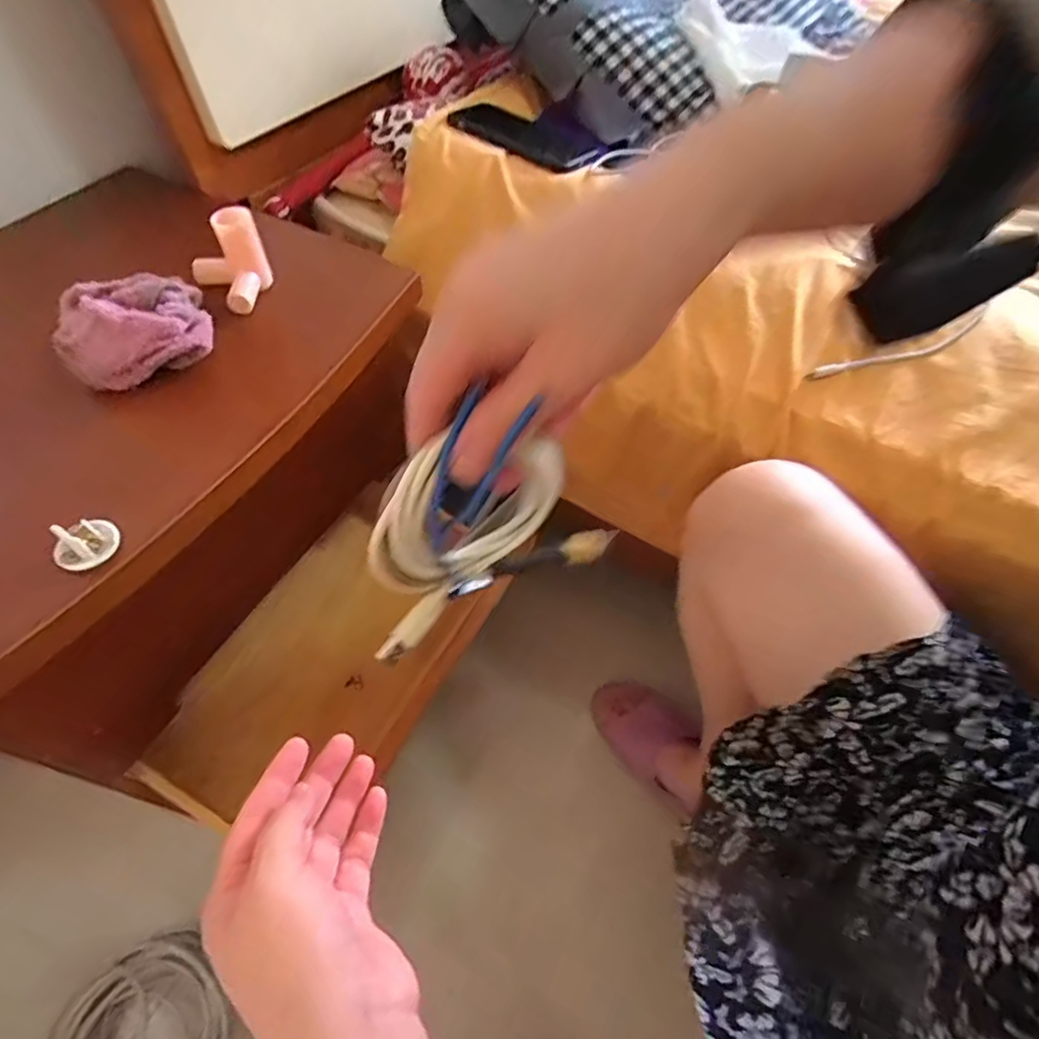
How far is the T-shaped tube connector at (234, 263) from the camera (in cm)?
45.9
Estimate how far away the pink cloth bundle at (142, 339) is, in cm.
41.6
